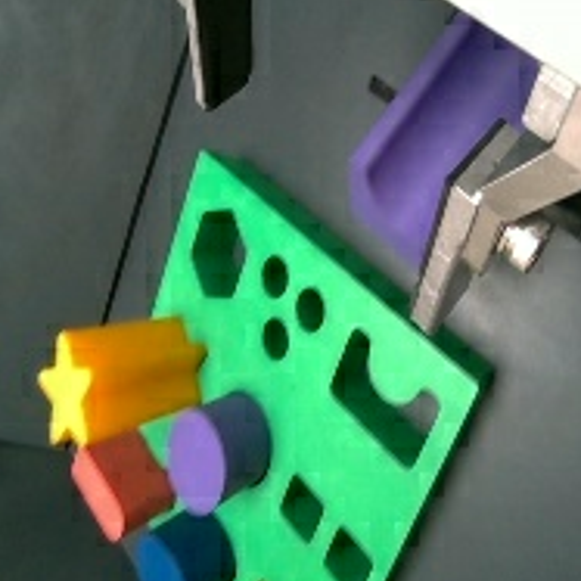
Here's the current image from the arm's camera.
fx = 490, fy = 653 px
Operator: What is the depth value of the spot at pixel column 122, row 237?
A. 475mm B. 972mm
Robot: A
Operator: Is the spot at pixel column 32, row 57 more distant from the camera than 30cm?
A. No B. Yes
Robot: B
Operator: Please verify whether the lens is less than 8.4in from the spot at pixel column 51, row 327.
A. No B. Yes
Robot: A
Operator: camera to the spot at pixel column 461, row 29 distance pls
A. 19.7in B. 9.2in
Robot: B
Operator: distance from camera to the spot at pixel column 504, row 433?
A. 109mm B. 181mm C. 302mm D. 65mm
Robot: C
